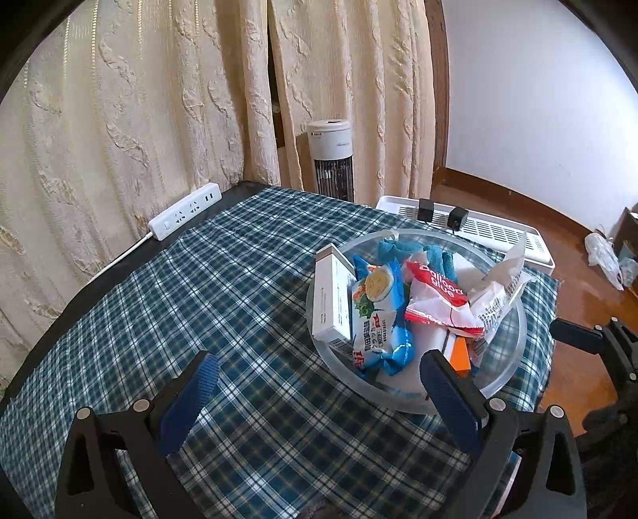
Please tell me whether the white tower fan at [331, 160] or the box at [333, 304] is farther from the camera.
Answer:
the white tower fan
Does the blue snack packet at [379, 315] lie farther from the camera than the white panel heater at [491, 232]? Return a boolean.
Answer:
false
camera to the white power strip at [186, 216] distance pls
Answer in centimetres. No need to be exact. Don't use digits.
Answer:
forty-seven centimetres
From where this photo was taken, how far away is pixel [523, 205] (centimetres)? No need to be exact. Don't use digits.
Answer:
one hundred eighty-one centimetres
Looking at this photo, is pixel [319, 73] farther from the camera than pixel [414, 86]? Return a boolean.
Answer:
false
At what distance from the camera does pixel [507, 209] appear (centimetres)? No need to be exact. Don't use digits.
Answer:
one hundred eighty-seven centimetres
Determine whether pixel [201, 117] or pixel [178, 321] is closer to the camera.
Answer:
pixel [178, 321]
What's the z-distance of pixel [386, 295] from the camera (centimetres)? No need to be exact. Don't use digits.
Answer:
eighteen centimetres
